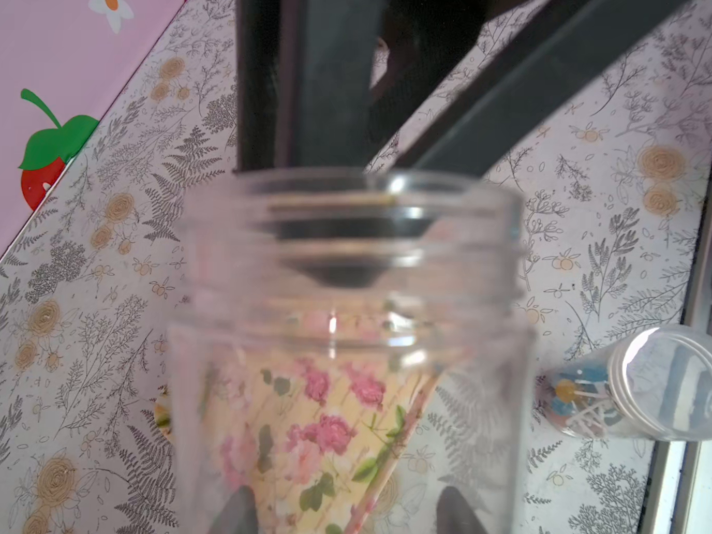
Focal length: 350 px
how far to the jar at <350, 382> from the fingertips
Give it in meters. 0.066 m
